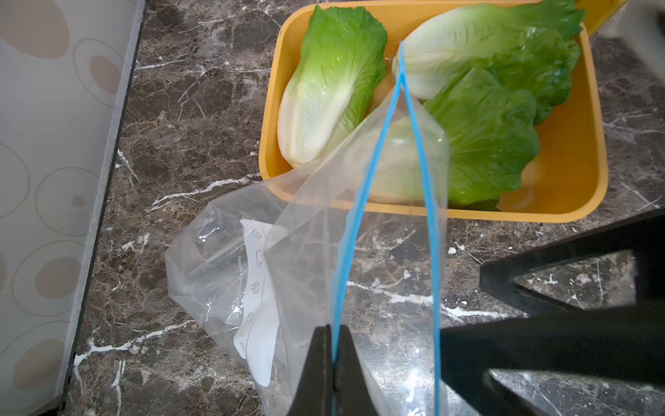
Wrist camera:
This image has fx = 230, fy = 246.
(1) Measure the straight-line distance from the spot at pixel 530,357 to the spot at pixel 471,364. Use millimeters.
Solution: 16 mm
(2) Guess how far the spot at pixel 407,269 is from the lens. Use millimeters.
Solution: 290 mm
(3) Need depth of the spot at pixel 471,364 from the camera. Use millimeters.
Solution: 69 mm
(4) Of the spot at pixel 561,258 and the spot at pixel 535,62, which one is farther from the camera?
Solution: the spot at pixel 535,62
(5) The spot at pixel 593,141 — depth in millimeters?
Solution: 230 mm
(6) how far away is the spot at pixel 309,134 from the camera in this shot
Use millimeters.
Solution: 253 mm
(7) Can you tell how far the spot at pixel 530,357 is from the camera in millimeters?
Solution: 58 mm
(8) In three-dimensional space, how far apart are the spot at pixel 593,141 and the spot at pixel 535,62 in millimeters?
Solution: 94 mm
